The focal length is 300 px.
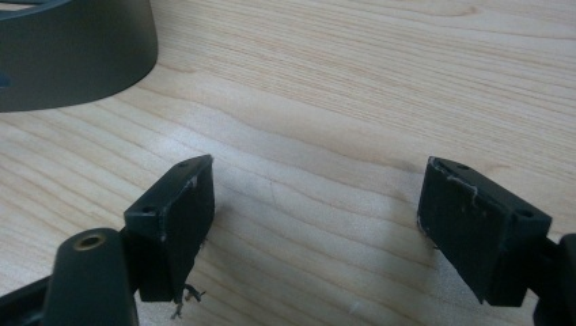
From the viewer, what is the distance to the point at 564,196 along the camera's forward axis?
5.39 inches

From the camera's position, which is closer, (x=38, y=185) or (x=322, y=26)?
(x=38, y=185)

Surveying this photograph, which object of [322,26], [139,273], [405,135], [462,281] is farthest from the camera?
[322,26]

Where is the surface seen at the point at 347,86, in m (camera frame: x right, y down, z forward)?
(0.034, -0.044, 0.169)

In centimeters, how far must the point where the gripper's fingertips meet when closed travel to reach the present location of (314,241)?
3.4

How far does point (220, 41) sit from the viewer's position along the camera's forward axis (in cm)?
18.8

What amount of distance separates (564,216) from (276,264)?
13.1cm

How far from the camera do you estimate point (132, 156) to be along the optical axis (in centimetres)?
15.2

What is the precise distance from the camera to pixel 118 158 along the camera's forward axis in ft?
0.499

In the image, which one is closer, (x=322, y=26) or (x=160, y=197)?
(x=160, y=197)

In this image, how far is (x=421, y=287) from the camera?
0.121 m

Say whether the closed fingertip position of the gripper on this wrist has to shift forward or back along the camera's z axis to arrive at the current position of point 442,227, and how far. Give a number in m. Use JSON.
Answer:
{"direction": "back", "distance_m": 0.023}

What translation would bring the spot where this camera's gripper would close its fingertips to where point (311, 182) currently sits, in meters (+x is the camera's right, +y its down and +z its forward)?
(0.003, 0.003, 0.031)

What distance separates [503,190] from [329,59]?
0.129 m

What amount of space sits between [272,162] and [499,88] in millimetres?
135

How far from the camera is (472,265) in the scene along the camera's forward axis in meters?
0.076

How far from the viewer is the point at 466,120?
0.157 meters

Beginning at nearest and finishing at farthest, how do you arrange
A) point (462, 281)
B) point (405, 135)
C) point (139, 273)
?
point (139, 273) < point (462, 281) < point (405, 135)

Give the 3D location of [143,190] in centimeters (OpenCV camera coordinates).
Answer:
(-7.1, 1.4, 14.4)

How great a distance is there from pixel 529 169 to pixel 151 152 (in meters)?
0.189

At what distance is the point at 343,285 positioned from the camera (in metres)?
0.122

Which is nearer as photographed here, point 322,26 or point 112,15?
point 112,15

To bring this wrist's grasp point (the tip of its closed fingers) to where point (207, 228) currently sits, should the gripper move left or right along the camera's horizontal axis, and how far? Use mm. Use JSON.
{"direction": "left", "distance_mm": 35}

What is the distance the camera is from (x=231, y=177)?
0.145 meters

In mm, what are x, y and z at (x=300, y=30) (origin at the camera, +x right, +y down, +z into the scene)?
(9, -85, 190)

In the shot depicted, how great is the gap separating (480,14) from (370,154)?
13.5 centimetres
